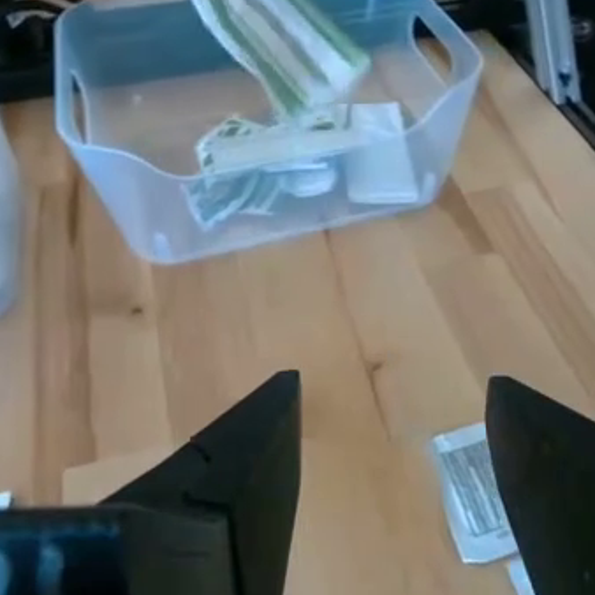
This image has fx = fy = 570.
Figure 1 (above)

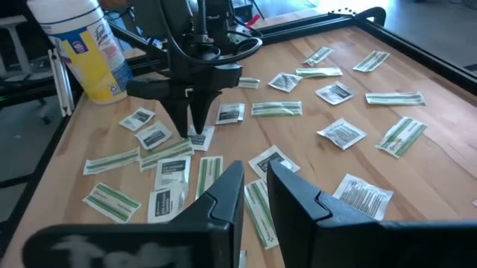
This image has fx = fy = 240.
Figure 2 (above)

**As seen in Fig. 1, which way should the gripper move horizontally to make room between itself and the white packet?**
left

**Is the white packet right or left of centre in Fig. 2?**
right

